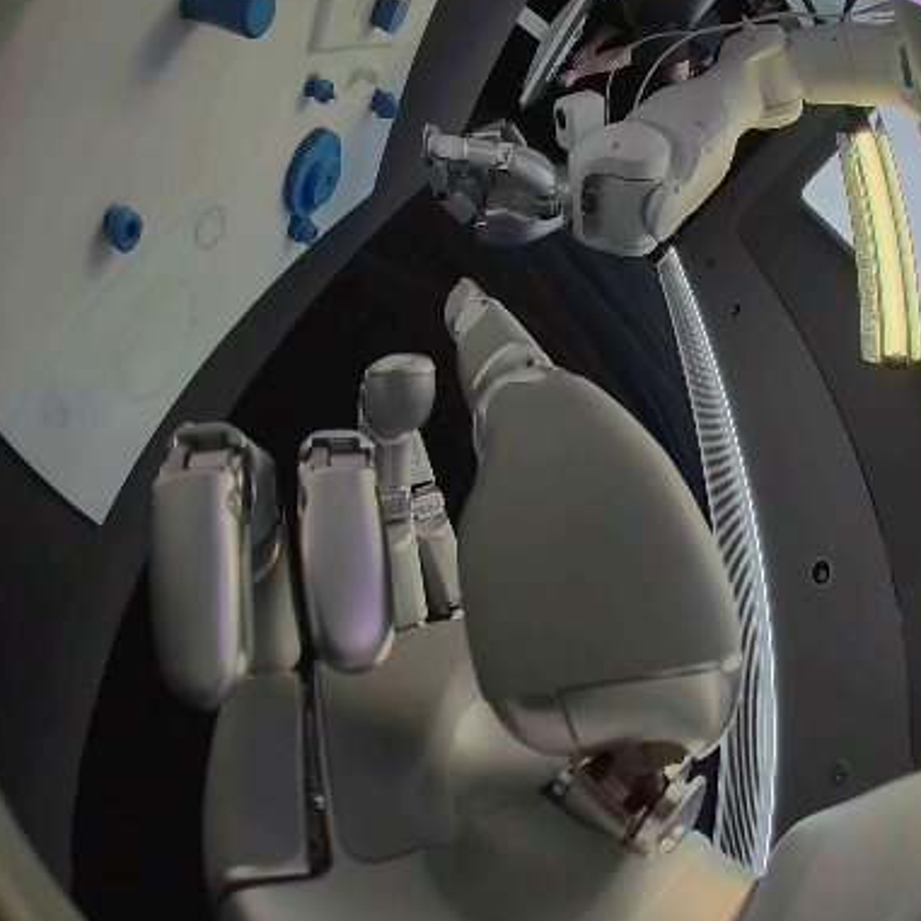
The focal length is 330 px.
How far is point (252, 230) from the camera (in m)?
0.19
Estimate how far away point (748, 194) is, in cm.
195.7
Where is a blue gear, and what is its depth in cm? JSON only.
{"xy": [313, 175], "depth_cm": 20.1}
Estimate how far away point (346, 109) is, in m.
0.21
